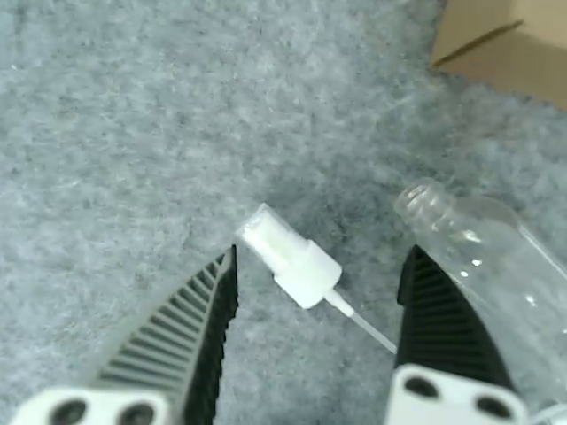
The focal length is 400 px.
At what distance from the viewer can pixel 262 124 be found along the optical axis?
6.06 inches

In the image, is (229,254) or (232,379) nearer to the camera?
(229,254)

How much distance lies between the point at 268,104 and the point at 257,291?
0.075 m

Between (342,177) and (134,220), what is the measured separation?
84 mm

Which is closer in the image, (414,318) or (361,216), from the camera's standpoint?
(414,318)

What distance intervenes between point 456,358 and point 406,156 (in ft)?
0.298

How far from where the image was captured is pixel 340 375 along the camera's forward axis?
171 mm

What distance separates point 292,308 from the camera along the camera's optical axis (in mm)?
166

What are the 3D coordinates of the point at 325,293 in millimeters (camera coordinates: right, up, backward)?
(16, -29, -149)

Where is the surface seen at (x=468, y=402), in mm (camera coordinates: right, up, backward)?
(33, -33, -72)

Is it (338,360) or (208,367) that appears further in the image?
(338,360)

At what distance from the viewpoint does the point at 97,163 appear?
0.155 metres

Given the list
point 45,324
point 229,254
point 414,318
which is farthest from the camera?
point 45,324

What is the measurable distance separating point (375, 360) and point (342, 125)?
10.0 centimetres

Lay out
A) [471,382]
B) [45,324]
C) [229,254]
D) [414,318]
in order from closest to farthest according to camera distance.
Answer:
1. [471,382]
2. [414,318]
3. [229,254]
4. [45,324]

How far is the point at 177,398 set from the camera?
7.6 centimetres

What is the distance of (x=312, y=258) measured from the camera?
14.4cm

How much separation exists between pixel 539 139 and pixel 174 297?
0.149m

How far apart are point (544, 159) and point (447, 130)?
0.041 metres

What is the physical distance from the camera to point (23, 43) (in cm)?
14.9

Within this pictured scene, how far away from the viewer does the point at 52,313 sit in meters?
0.163

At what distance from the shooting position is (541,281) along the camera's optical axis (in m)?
0.167

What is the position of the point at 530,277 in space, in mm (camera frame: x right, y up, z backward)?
(103, -26, -167)
